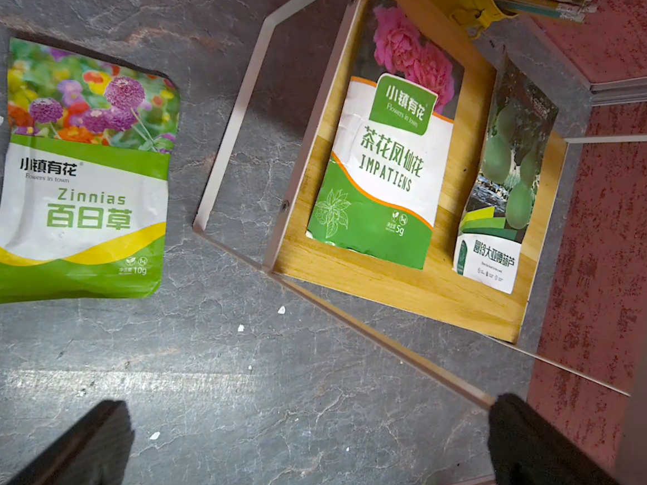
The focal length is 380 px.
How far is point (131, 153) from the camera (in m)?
0.306
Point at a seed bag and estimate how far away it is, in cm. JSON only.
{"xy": [90, 113], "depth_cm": 29.0}
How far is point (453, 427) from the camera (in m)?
0.607
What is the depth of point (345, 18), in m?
0.235
